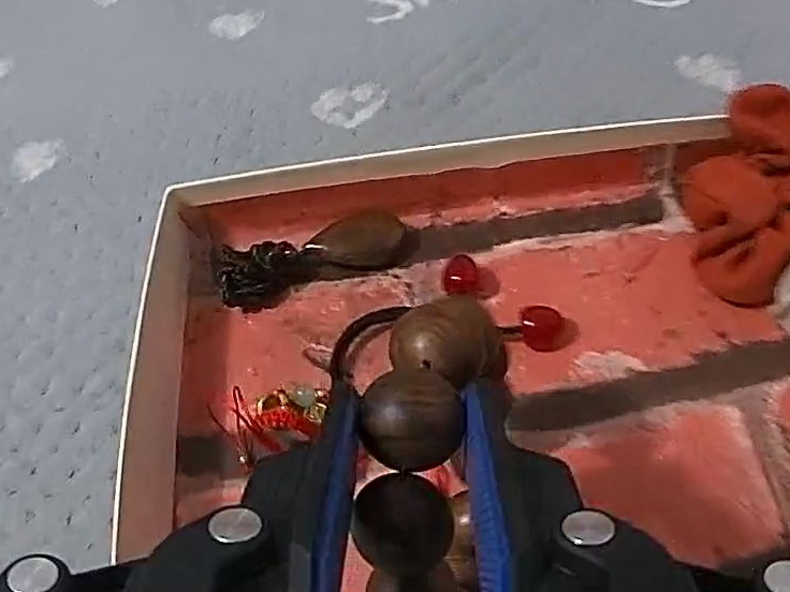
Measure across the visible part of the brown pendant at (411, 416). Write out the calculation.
Actual size ≈ 1.9 cm
Edges: (411, 368), (411, 471)
Apparent size = 471 - 368 = 103 px
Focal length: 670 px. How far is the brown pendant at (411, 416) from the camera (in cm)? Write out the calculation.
Distance = focal length × actual size / apparent size = 670 × 1.9 / 103 = 12.4 cm
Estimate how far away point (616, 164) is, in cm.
26.7
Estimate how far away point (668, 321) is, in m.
0.23
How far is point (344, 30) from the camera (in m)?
0.39
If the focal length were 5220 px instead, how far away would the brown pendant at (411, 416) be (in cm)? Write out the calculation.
Distance = focal length × actual size / apparent size = 5220 × 1.9 / 103 = 96.3 cm
